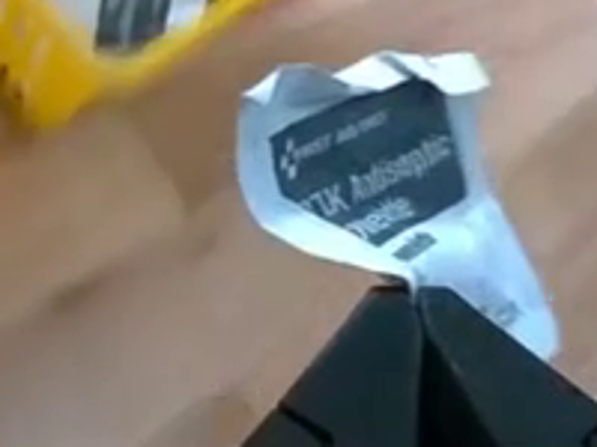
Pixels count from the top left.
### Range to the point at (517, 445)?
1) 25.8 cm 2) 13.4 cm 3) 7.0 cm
3

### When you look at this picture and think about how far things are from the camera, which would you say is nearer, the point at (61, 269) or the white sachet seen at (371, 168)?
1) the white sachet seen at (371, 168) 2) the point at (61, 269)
1

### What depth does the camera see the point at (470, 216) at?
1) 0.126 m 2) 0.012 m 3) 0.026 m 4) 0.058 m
1

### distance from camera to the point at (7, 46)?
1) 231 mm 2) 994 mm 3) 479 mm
1

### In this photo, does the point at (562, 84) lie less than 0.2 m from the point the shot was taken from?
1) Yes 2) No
2

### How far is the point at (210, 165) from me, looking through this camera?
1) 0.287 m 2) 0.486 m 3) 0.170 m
1

